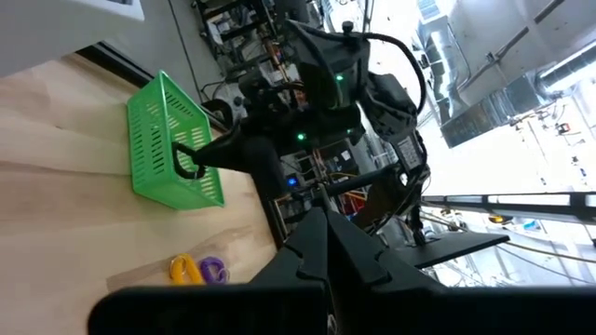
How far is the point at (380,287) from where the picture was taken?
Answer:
Approx. 5.7 cm
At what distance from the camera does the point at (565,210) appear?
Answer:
Approx. 221.6 cm
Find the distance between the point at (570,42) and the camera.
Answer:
Approx. 193.0 cm
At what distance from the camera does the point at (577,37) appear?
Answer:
Approx. 188.1 cm
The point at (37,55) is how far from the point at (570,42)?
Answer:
Approx. 269.9 cm
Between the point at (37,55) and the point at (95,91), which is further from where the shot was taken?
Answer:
The point at (95,91)
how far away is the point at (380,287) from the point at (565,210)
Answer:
Approx. 292.6 cm
